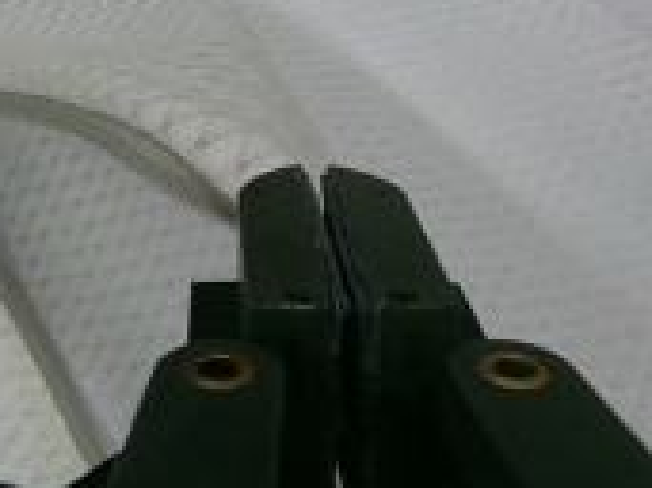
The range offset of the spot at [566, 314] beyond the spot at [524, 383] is 137 mm.
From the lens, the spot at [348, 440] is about 87 mm away.
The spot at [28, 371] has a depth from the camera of 204 mm.
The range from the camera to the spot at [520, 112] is 238 mm.
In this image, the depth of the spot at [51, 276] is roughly 216 mm.
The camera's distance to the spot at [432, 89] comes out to 243 mm.
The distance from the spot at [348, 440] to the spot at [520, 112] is 170 mm.
